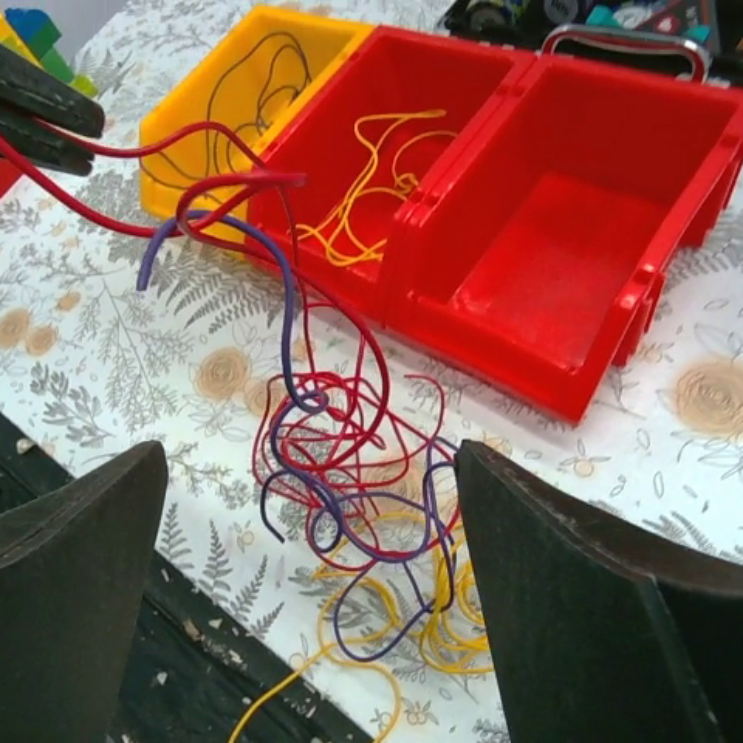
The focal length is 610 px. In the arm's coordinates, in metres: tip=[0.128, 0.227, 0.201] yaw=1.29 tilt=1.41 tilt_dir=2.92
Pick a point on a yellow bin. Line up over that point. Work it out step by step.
Yellow bin: at (249, 85)
Where the gripper would land: (431, 596)
Offset right in the image ~ -0.102 m
Offset up in the image ~ 0.382 m
Image right, in the arm's axes = (cos(yaw), sin(yaw)) = (cos(1.29), sin(1.29)) = (0.277, 0.961)
Image up, in the arm's axes = (-sin(yaw), cos(yaw)) = (-0.961, 0.277)
Move = offset right * image right + offset up * image up = -0.102 * (0.277, 0.961) + 0.382 * (-0.961, 0.277) = (-0.395, 0.008) m
Target = tip + move = (0.128, 0.227) + (-0.395, 0.008) = (-0.267, 0.235) m
Length of the move = sqrt((-0.395)**2 + 0.008**2) = 0.395 m
Lined up before moving (within 0.02 m)? 0.395 >= 0.02, so no
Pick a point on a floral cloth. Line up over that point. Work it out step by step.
Floral cloth: at (691, 445)
Where the gripper would land: (431, 596)
Offset right in the image ~ 0.135 m
Offset up in the image ~ 0.065 m
Image right, in the arm's axes = (cos(yaw), sin(yaw)) = (cos(1.29), sin(1.29)) = (0.277, 0.961)
Image up, in the arm's axes = (-sin(yaw), cos(yaw)) = (-0.961, 0.277)
Move = offset right * image right + offset up * image up = 0.135 * (0.277, 0.961) + 0.065 * (-0.961, 0.277) = (-0.025, 0.148) m
Target = tip + move = (0.128, 0.227) + (-0.025, 0.148) = (0.103, 0.375) m
Length of the move = sqrt((-0.025)**2 + 0.148**2) = 0.150 m
Lined up before moving (within 0.02 m)? 0.150 >= 0.02, so no
